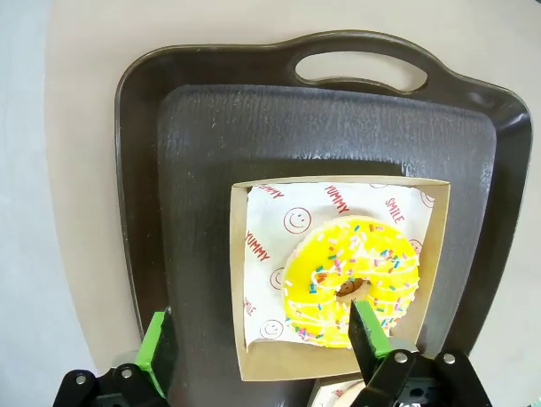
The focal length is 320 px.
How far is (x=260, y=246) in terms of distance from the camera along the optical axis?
20.4cm

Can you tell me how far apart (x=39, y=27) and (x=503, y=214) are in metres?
0.38

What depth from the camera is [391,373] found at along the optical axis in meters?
0.08

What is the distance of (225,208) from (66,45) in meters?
0.16

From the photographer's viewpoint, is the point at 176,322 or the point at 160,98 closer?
the point at 160,98

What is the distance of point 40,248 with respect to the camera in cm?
20.6

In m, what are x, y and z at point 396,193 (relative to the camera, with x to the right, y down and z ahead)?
(0.080, -0.007, 0.194)

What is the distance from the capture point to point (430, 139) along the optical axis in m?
0.21

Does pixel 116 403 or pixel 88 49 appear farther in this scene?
pixel 88 49

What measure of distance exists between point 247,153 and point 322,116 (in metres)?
0.05

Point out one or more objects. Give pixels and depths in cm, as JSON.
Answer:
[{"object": "yellow donut", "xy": [355, 280], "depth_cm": 19.3}]

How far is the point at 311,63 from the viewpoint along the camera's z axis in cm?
19.0

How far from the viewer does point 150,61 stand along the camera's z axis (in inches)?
6.60

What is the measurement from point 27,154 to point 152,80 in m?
0.11

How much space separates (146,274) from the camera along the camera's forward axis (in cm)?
20.3

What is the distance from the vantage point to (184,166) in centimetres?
20.1

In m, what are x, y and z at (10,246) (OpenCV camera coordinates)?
(-0.215, 0.034, 0.202)

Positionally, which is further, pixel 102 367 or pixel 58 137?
pixel 102 367
